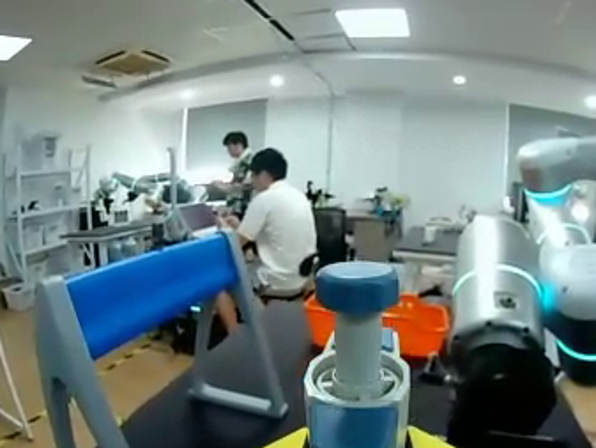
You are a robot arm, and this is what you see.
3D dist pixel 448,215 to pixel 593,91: 9.0 feet
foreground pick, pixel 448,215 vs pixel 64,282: pixel 64,282
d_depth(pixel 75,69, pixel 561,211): 10.2 feet
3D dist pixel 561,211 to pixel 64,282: 2.2 feet
